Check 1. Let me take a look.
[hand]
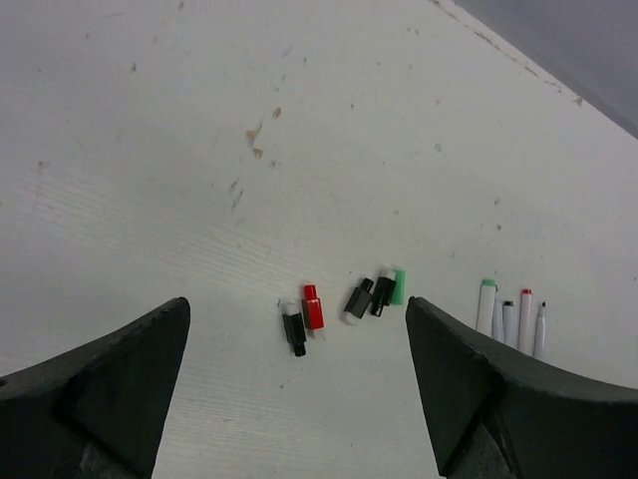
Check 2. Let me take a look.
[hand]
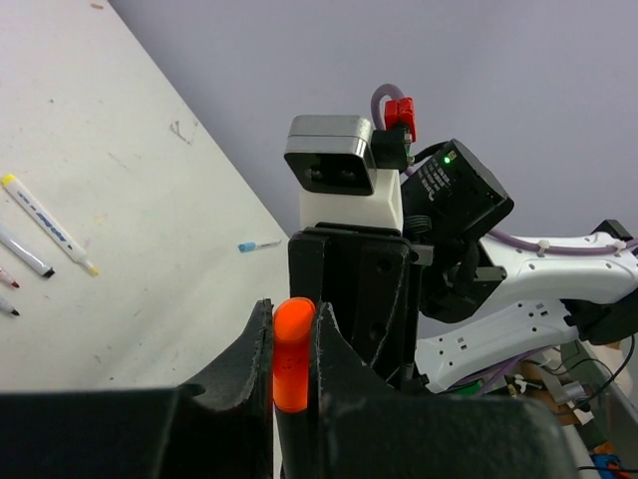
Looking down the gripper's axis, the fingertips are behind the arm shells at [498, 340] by 5.8 in.
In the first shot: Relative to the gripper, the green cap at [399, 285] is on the right.
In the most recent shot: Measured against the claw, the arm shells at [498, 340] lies right.
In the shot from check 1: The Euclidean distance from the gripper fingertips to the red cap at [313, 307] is 6.1 in.
